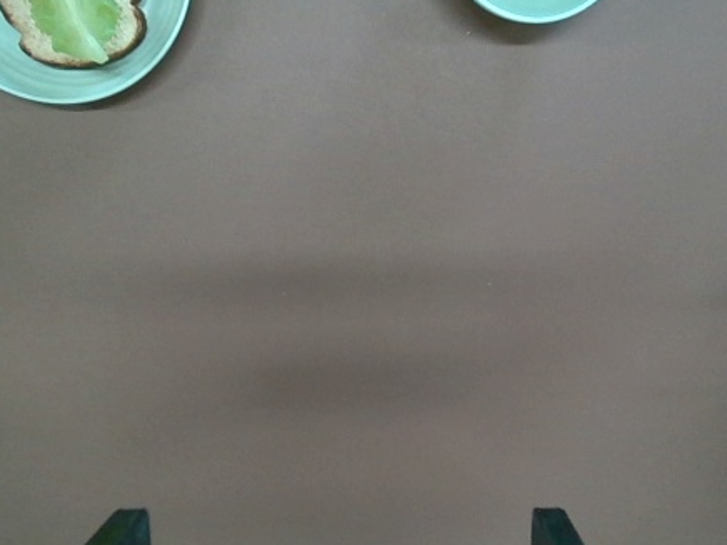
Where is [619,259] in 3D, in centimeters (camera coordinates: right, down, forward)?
(21.3, -1.1, 53.1)

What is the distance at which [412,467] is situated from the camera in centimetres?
56.7

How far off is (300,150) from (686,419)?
0.408 m

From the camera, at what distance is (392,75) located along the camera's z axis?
19.72 inches

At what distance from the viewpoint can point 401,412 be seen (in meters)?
0.556

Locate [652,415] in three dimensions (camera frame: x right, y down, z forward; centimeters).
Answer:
(25.6, 12.7, 56.1)

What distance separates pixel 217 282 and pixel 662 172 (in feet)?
1.226

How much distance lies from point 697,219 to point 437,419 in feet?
0.903

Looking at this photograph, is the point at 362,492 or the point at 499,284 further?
the point at 362,492

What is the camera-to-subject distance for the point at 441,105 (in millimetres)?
506

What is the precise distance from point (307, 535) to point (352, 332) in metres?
0.195

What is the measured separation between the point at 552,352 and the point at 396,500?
0.628 ft

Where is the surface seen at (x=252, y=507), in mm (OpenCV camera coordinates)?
(-98, 209, 573)

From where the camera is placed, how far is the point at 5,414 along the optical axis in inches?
21.78

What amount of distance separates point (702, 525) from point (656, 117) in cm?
37.6

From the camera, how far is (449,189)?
0.519 meters

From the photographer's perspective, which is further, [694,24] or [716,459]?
[716,459]

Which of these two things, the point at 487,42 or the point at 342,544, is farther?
the point at 342,544

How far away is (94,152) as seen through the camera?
1.674ft

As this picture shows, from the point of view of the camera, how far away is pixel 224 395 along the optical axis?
1.809 feet

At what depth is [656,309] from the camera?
541mm
